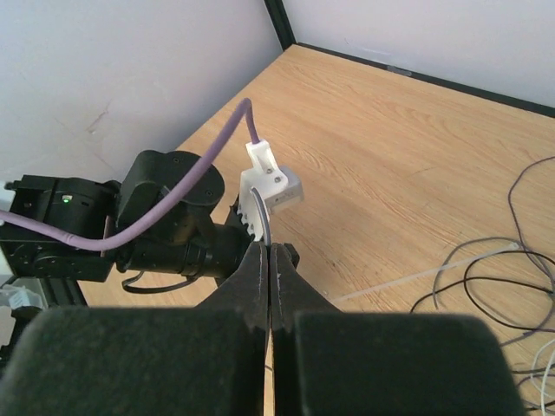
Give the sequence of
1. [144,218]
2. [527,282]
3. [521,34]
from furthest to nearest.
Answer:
[521,34]
[527,282]
[144,218]

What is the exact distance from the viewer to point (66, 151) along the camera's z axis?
68.1cm

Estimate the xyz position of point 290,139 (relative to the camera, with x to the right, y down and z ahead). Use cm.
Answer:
(4.1, -12.5, 64.2)

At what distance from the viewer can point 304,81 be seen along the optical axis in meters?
0.72

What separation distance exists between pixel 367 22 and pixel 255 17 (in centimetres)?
27.7

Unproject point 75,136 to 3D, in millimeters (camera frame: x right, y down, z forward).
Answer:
(-385, -138, 678)

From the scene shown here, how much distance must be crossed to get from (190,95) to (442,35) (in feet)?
1.73

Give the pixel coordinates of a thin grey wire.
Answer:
[264,217]

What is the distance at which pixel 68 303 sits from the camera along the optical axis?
0.62 meters

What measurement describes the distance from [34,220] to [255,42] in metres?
0.71

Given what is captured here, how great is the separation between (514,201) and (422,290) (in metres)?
0.17

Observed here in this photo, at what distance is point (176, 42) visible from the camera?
2.324ft

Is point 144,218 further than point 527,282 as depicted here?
No

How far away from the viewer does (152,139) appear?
779mm

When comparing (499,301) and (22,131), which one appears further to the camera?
(22,131)

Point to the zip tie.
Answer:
(400, 282)

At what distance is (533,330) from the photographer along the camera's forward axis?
0.34m

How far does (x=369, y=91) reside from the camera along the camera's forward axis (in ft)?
2.07

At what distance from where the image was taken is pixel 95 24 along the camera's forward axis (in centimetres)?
60.9
